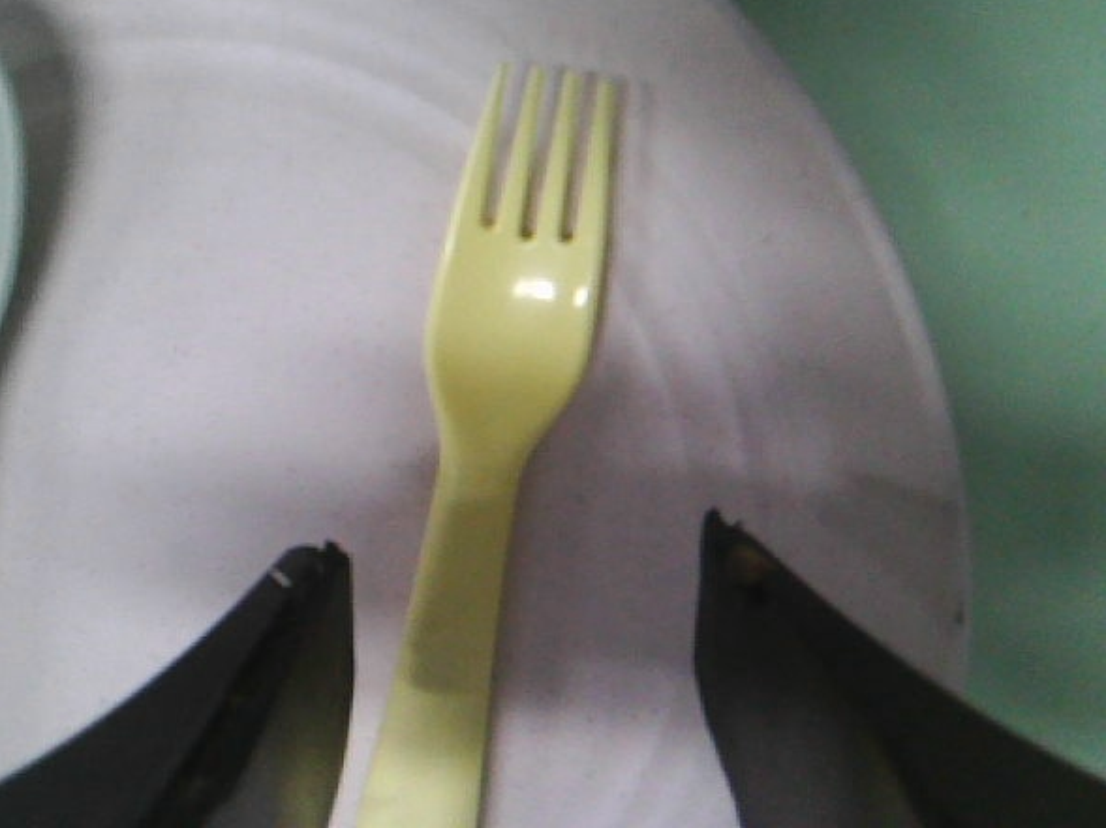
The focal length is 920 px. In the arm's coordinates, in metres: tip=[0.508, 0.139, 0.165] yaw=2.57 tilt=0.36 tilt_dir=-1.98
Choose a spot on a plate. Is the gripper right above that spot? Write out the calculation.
Plate: at (263, 94)
Spot straight below the gripper: (535, 555)
Gap right in the picture ≈ -0.042 m
Gap up in the picture ≈ 0.075 m
Picture right, in the arm's axes = (cos(yaw), sin(yaw)) = (cos(2.57), sin(2.57)) = (-0.841, 0.541)
Picture up, in the arm's axes = (-sin(yaw), cos(yaw)) = (-0.541, -0.841)
Move = gap right × picture right + gap up × picture up = -0.042 × (-0.841, 0.541) + 0.075 × (-0.541, -0.841) = (-0.005, -0.086) m
New position = tip + move = (0.508, 0.139) + (-0.005, -0.086) = (0.503, 0.053) m
Distance to move = √((-0.005)² + (-0.086)²) = 0.086 m
Lined up (within 0.02 m)? 0.086 ≥ 0.02, so no
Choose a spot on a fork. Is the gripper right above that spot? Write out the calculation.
Fork: at (513, 316)
Spot straight below the gripper: (535, 555)
Gap right in the picture ≈ -0.003 m
Gap up in the picture ≈ 0.037 m
Picture right, in the arm's axes = (cos(yaw), sin(yaw)) = (cos(2.57), sin(2.57)) = (-0.841, 0.541)
Picture up, in the arm's axes = (-sin(yaw), cos(yaw)) = (-0.541, -0.841)
Move = gap right × picture right + gap up × picture up = -0.003 × (-0.841, 0.541) + 0.037 × (-0.541, -0.841) = (-0.017, -0.033) m
New position = tip + move = (0.508, 0.139) + (-0.017, -0.033) = (0.491, 0.106) m
Distance to move = √((-0.017)² + (-0.033)²) = 0.037 m
Lined up (within 0.02 m)? 0.037 ≥ 0.02, so no
